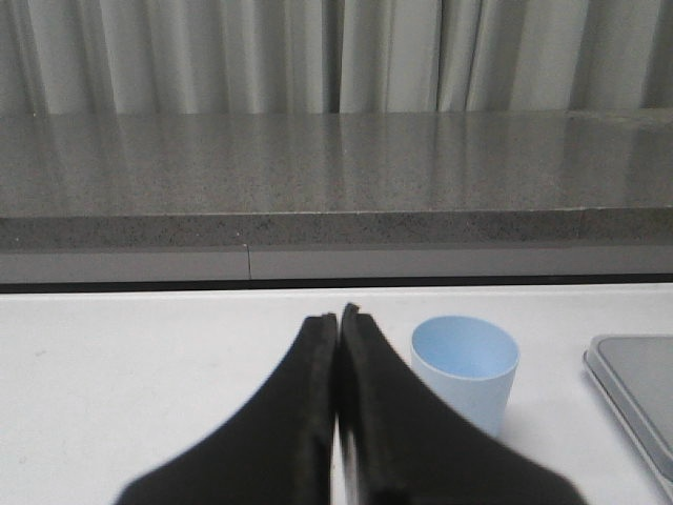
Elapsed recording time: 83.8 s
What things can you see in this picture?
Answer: Dark gripper, blue cup, grey flat object, white surface, speckled counter, curtain-like folds
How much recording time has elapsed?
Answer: 83.8 s
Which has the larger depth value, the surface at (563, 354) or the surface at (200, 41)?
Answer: the surface at (200, 41)
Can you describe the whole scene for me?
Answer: A dark gripper reaches in from the bottom over a plain white surface, with a light blue cup just to its right and part of a grey, flat object at the right edge. Behind the white surface is a speckled grey-brown counter or ledge. Pale grey vertical folds, like a curtain, fill the background.
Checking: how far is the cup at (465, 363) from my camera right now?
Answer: about 40.8 centimeters
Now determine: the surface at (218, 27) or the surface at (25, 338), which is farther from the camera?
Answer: the surface at (218, 27)
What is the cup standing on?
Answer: The cup is standing on the white surface.
